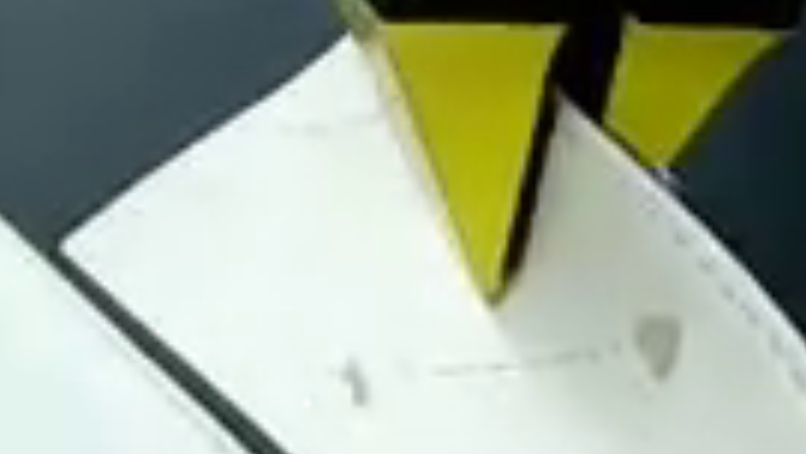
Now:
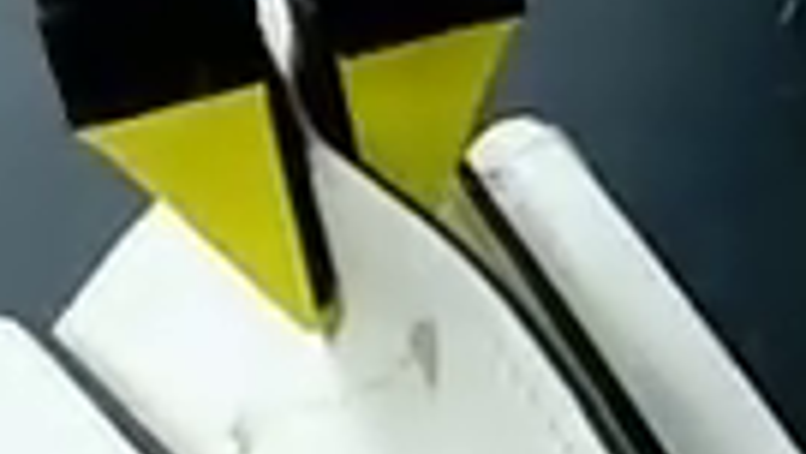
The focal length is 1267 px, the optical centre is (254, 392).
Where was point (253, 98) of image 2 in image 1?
[546, 37]
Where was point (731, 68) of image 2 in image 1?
out of view
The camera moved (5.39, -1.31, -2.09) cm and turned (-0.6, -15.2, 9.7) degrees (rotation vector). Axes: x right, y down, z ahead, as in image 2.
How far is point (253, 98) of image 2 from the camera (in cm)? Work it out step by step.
Match in image 1: (546, 37)
Lens distortion: too large to triangulate
Estimated depth ≈ 13.7 cm
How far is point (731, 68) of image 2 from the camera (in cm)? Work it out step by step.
Match in image 1: out of view, so can't triangulate
Estimated depth ≈ 17.3 cm
